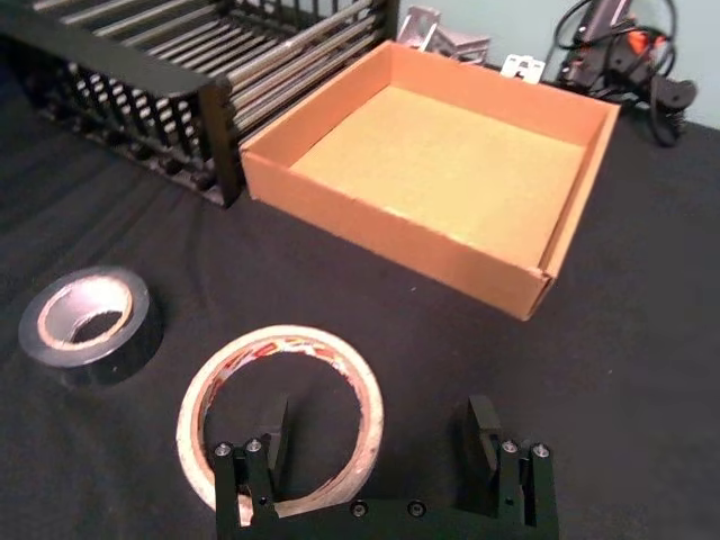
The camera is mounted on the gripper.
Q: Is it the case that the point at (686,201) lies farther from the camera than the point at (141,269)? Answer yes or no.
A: yes
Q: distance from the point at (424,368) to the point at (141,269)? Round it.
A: 18 cm
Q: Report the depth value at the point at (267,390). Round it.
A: 22 cm from the camera.
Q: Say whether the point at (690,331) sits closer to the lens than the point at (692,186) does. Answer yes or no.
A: yes
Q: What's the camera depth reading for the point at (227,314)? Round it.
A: About 25 cm from the camera.
